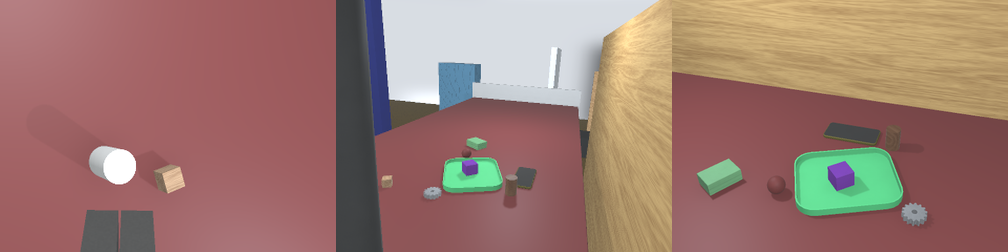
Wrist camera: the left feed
Q: Please report the distance between the lens and the block at (x=168, y=178). (Unit: cm) Roughly is fine. Number only.
A: 48
Q: Which is closer to where the photo was taken from, pixel (x=228, y=98) or pixel (x=94, y=31)?
A: pixel (x=94, y=31)
Q: How far is it from the block at (x=168, y=178) over to the cylinder at (x=112, y=164)? (Unit: cm) Roughly is fine. Number only.
A: 10
Q: Report the depth value at pixel (x=248, y=247). (Unit: cm) Roughly is fine. Number only.
A: 57
Q: Looking at this photo, what's the depth of pixel (x=240, y=141)? (Unit: cm) Roughly is fine. Number only.
A: 56
Q: Quick one: depth of the cylinder at (x=112, y=164)? (Unit: cm) Roughly is fine. Number only.
A: 41
Q: How much depth separates pixel (x=14, y=57) from pixel (x=294, y=139)? (Unit: cm) Roughly is fine. Number only.
A: 20
Q: Quick one: depth of pixel (x=33, y=126)? (Unit: cm) Roughly is fine. Number only.
A: 43
